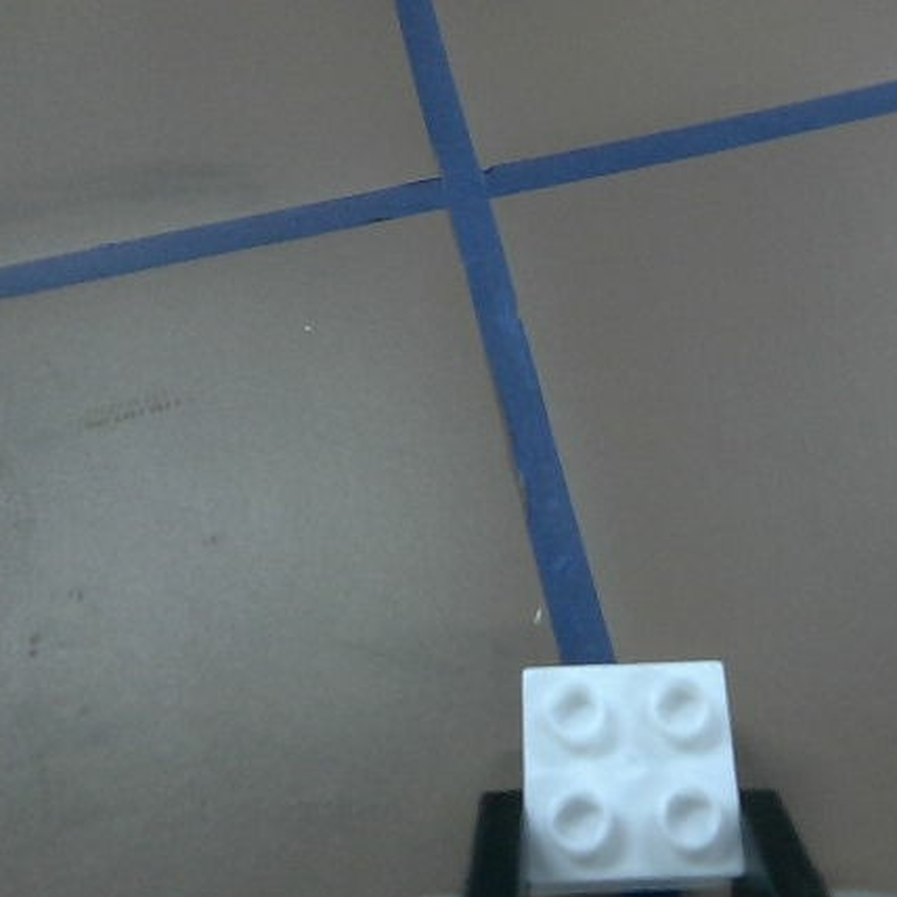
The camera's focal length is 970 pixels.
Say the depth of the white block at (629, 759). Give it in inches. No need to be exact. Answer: 6
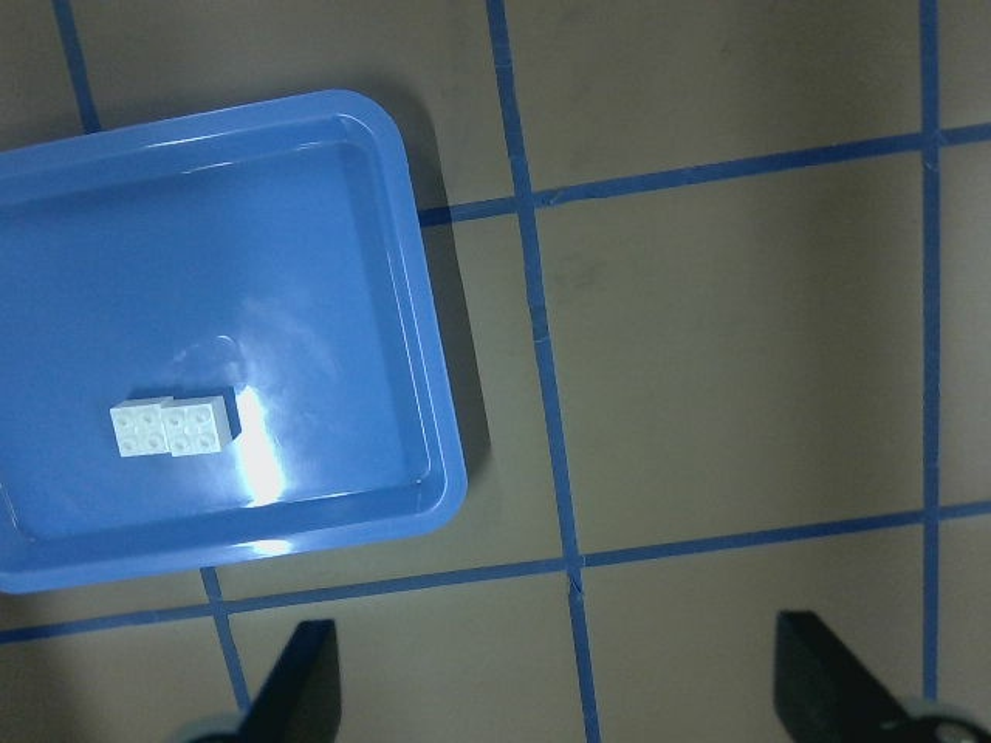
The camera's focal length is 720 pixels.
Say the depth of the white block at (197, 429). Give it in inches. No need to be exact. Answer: 17
